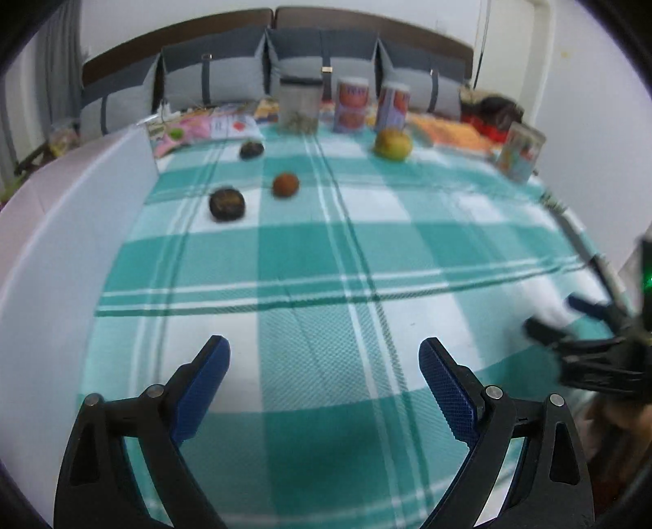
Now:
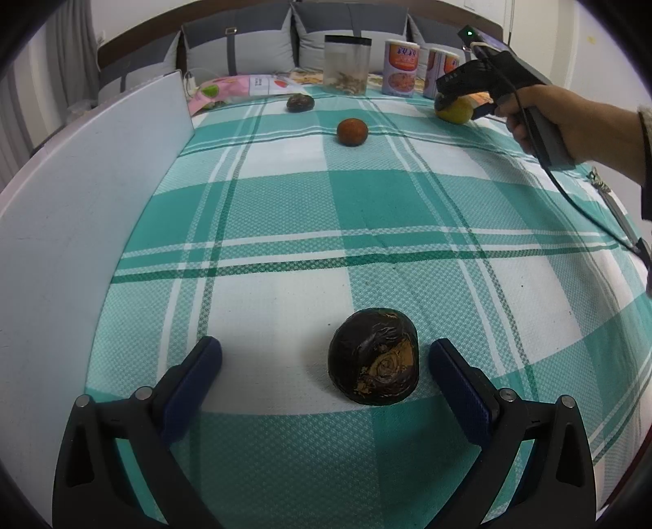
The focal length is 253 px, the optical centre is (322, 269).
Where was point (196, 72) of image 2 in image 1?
[172, 98]
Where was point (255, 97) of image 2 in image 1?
[215, 140]
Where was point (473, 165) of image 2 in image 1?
[398, 208]
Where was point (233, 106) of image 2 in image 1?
[196, 149]
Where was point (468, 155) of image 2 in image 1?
[396, 197]
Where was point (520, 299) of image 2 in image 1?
[408, 336]
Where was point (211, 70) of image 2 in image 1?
[186, 96]
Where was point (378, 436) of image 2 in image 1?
[267, 431]
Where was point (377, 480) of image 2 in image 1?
[266, 463]
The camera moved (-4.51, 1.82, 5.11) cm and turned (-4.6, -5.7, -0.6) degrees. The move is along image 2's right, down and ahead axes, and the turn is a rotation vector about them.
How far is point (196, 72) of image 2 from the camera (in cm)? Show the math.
In image 1: (172, 98)
Lens distortion: too large to triangulate
Estimated depth ≈ 81.3 cm
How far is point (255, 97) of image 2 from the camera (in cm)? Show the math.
In image 1: (215, 140)
Lens distortion: too large to triangulate
Estimated depth ≈ 35.3 cm
